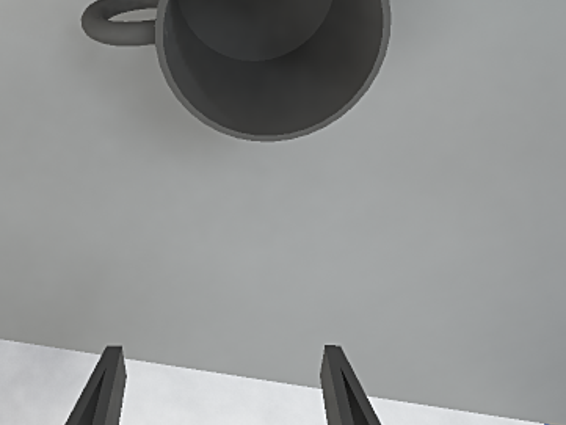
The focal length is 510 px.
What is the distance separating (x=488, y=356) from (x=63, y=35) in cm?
44.4

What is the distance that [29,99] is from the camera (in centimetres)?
28.7

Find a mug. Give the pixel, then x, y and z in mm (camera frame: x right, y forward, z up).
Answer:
(261, 18), at (-13, 271, 108)

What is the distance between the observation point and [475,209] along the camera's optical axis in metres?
0.383

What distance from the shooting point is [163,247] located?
37.2 centimetres

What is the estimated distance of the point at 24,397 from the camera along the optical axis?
57.0cm

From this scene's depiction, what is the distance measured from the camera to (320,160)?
0.341 meters

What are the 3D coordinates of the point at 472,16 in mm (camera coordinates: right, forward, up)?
(107, 291, 113)

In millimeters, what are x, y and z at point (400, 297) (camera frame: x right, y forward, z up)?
(93, 433, -66)

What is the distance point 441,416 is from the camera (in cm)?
78.4

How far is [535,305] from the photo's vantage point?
1.500 feet

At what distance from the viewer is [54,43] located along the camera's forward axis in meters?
0.268
